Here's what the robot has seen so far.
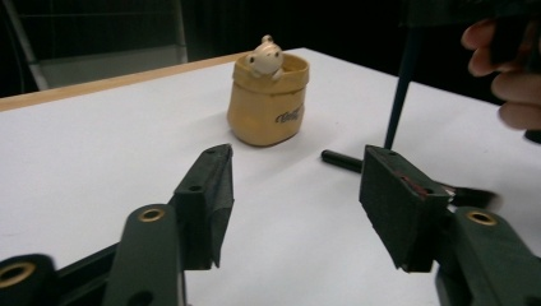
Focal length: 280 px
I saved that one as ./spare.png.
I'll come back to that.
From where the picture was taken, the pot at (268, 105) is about 26 cm away.
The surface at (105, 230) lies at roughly 19 cm from the camera.
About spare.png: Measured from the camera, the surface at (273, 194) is 23 cm away.
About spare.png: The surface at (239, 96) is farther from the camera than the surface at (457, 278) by 21 cm.
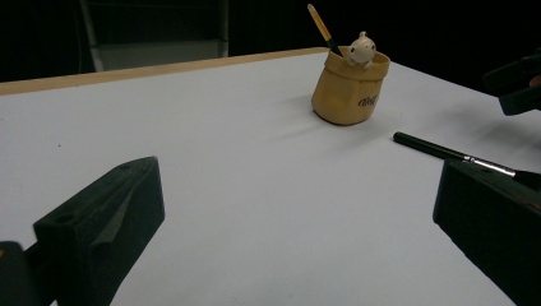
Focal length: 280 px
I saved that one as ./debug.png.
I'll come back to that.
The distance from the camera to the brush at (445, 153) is 30 cm.
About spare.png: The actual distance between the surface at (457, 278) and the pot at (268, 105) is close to 22 cm.
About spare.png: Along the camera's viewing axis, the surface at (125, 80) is 46 cm out.
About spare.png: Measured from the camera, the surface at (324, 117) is 35 cm away.
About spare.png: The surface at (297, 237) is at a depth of 20 cm.
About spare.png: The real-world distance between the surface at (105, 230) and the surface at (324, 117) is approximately 26 cm.
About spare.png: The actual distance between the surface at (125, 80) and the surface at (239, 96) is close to 29 cm.
